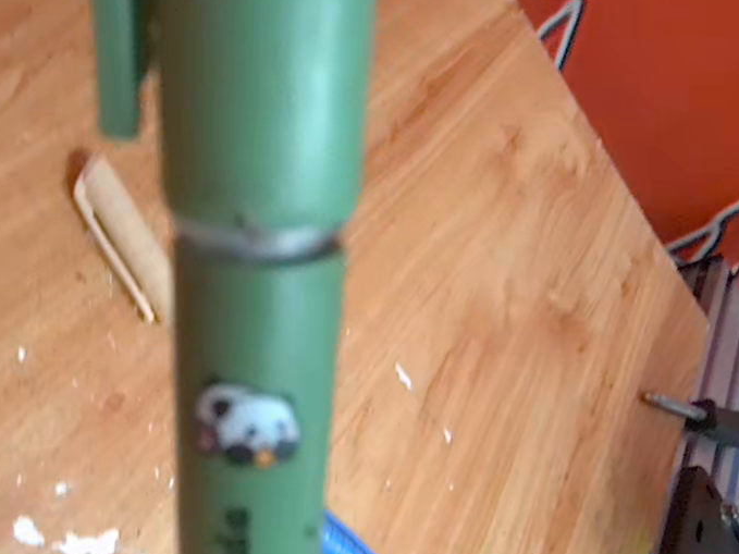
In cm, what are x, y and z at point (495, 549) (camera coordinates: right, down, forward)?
(5.3, 11.5, 33.7)

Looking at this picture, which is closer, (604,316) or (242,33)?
(242,33)

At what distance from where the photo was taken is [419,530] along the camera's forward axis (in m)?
0.305

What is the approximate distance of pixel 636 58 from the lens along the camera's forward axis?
61.3cm

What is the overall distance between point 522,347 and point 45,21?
0.896 feet

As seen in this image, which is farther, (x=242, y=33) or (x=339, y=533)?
(x=339, y=533)

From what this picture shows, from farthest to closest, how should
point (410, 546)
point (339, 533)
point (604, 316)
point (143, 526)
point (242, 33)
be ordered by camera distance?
point (604, 316) → point (410, 546) → point (339, 533) → point (143, 526) → point (242, 33)

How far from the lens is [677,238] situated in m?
0.669

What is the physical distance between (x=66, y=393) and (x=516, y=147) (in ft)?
1.071

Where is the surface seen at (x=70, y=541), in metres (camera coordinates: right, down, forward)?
(-0.088, 0.073, 0.197)

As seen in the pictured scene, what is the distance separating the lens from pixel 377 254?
1.124 ft

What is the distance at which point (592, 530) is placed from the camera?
0.396m

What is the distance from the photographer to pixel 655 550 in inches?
17.17

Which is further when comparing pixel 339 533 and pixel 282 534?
pixel 339 533

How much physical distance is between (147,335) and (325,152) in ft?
0.685

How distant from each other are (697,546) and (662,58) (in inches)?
12.94

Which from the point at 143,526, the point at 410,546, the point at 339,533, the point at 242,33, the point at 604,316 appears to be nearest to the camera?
the point at 242,33

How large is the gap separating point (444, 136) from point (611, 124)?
0.894 feet

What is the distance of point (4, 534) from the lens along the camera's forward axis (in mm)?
184

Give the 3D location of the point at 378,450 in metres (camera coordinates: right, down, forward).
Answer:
(0.001, 0.067, 0.304)

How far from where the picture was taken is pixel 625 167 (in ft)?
2.154

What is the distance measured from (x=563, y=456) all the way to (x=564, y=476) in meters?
0.010

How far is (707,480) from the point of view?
0.493 m
